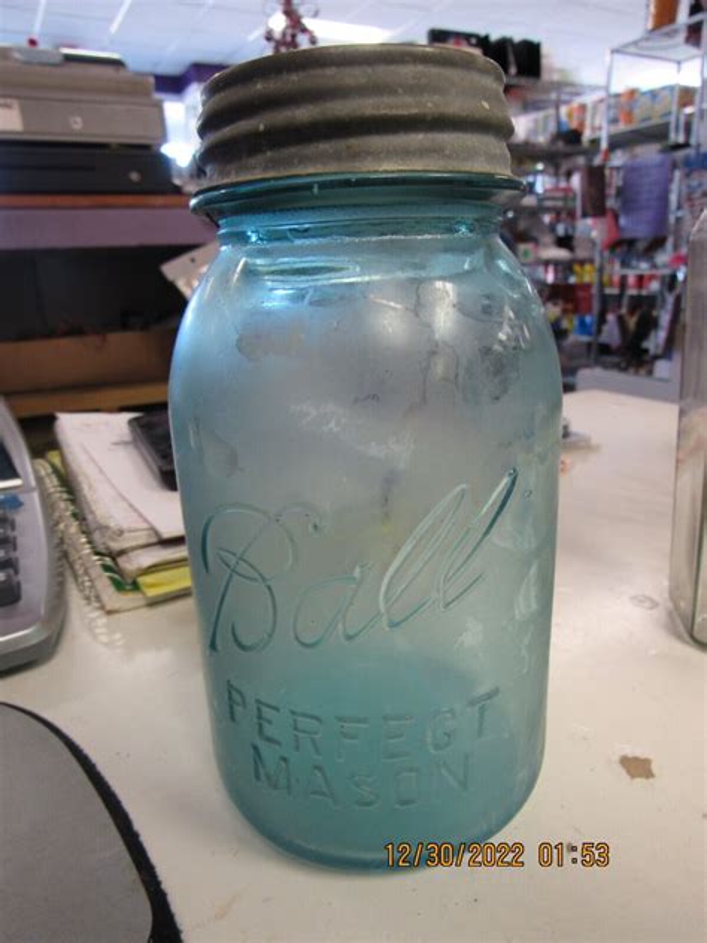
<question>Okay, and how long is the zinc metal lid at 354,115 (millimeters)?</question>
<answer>Roughly 72 millimeters.</answer>
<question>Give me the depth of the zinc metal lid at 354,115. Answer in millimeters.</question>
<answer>It's roughly 234 millimeters from the lens.</answer>
